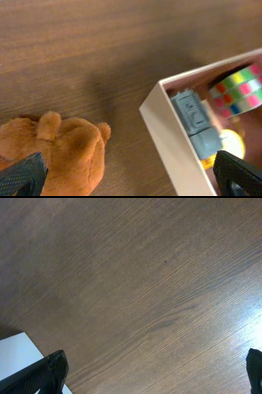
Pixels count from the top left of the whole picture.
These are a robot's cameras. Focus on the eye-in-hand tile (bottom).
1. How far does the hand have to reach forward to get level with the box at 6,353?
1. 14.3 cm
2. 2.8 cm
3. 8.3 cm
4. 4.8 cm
1
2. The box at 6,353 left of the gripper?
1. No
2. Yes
2
